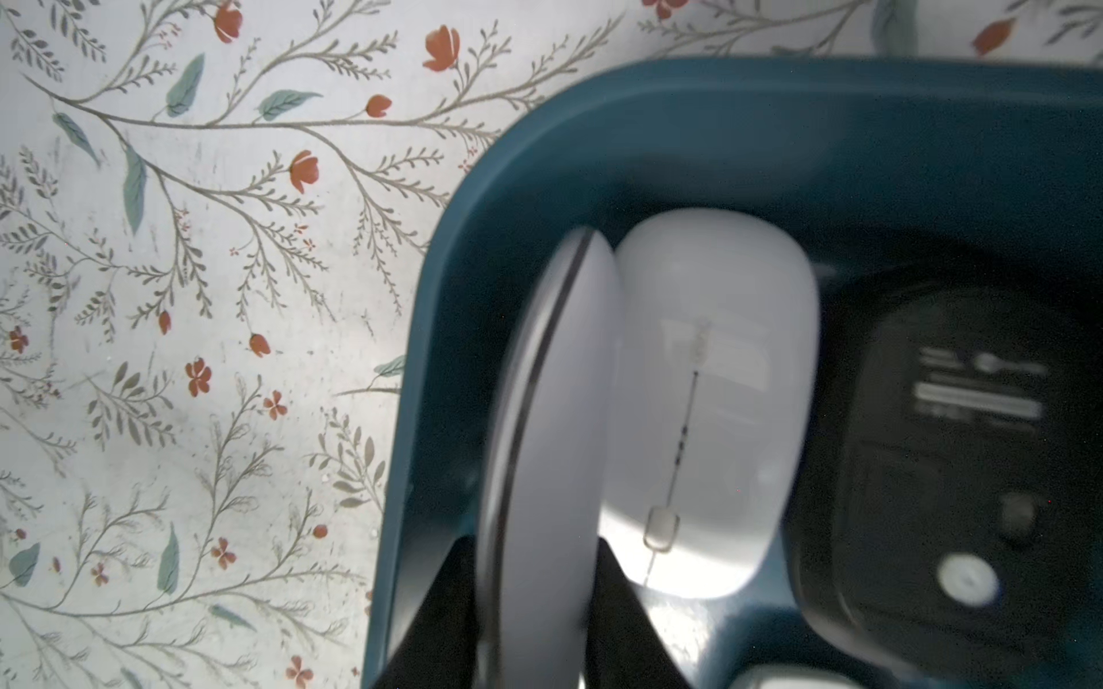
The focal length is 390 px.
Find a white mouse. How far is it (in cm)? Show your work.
Pixel: (721, 297)
Edge pixels: (698, 598), (722, 211)
Apparent span = sqrt((722 - 698)**2 + (598 - 211)**2) = 388 px
Real span ~ 10.2 cm
Depth = focal length * real span / apparent span = 390 * 10.2 / 388 = 10.3 cm
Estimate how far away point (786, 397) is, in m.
0.092
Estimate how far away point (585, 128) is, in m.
0.075
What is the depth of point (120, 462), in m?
0.194
